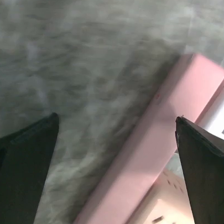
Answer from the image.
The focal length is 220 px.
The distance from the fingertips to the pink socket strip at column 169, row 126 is 4.0 cm.
